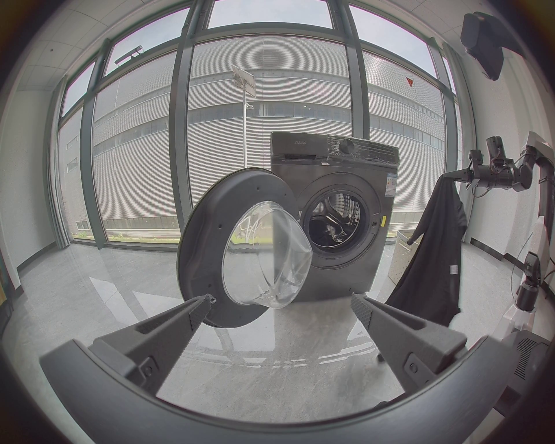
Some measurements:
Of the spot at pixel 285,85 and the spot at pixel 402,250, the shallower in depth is the spot at pixel 402,250.
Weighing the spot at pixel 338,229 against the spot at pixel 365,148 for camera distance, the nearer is the spot at pixel 365,148.
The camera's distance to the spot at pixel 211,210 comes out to 26 cm.
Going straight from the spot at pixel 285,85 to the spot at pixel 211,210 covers 130 cm.
